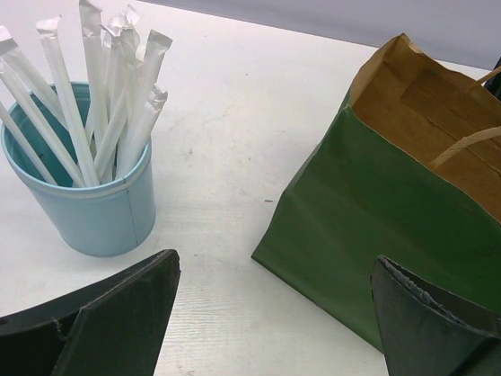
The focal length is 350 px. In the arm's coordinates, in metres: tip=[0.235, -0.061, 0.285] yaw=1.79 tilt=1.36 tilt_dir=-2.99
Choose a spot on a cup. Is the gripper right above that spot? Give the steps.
Cup: at (106, 219)
Going straight down, the gripper lands at: (207, 342)
Gap right in the image: about -0.108 m
Gap up in the image: about 0.085 m
Image right, in the arm's axes = (cos(yaw), sin(yaw)) = (cos(1.79), sin(1.79)) = (-0.217, 0.976)
Image up, in the arm's axes = (-sin(yaw), cos(yaw)) = (-0.976, -0.217)
Move = gap right * image right + gap up * image up = -0.108 * (-0.217, 0.976) + 0.085 * (-0.976, -0.217) = (-0.060, -0.124) m
Goal = tip + move = (0.235, -0.061) + (-0.060, -0.124) = (0.175, -0.185) m
Length of the move = sqrt((-0.060)^2 + (-0.124)^2) = 0.138 m
Lined up (within 0.02 m)? 0.138 >= 0.02, so no
